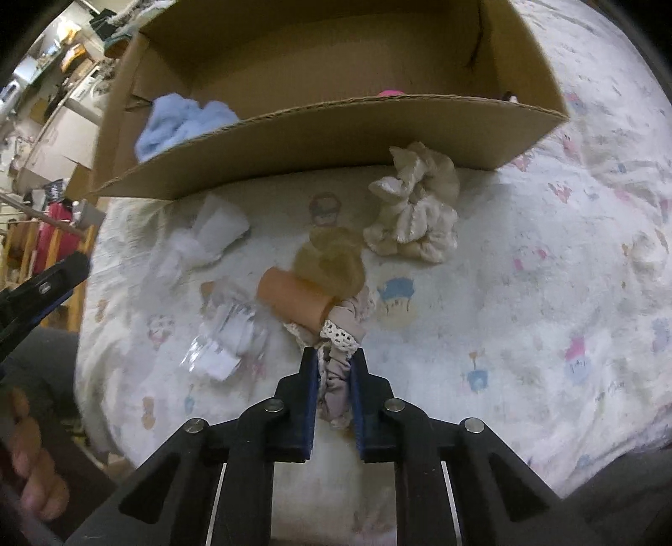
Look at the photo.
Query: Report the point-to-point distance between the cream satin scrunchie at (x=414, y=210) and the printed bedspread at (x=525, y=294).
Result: Somewhere around 71 mm.
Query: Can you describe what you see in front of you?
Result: My black gripper jaws are around a bunched, pale fabric item on a white printed cloth, with a tan cylinder, a brownish tuft, a cream scrunchie and some clear plastic nearby, an open cardboard box behind them, and a cluttered room off to the left.
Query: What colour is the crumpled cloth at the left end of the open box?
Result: It's light blue.
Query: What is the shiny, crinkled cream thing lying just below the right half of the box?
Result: It looks like a satin scrunchie.
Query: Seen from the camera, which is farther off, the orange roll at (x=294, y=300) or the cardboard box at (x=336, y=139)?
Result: The orange roll is deeper.
